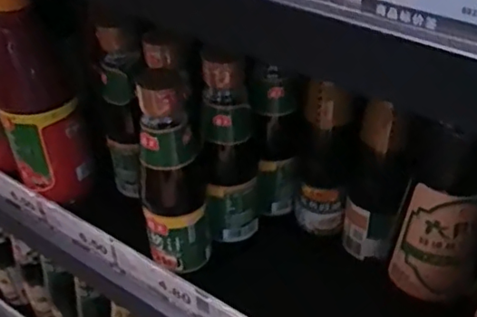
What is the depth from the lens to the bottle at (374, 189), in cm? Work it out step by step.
Opposite edges: (392, 104), (361, 260)
True size across the line of sight ≈ 12.9 cm
Size in the image = √((392 - 361)² + (260 - 104)²) = 159 px
Focal length ≈ 580 px
Depth = focal length · true size / size in the image = 580 · 12.9 / 159 = 47.1 cm
